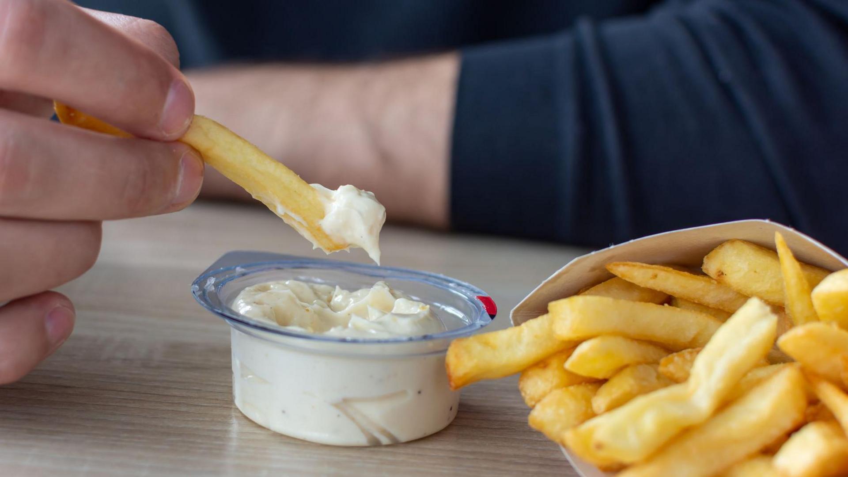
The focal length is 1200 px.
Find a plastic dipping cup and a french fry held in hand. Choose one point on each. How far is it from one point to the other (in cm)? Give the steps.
Plastic dipping cup: at (342, 366), depth ≈ 26.5 cm
French fry held in hand: at (243, 171), depth ≈ 27.3 cm
Gap across the image ≈ 4.9 cm
Depth gap = 27.3 - 26.5 = 0.8 cm
Straight-line distance = √(gap across the image² + depth gap²) = √(4.9² + 0.8²) = 5.0 cm
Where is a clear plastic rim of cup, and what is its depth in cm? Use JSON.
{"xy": [436, 281], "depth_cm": 31.3}
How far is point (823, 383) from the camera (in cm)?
24.0
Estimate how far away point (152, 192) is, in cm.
27.2
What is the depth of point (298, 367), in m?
0.267
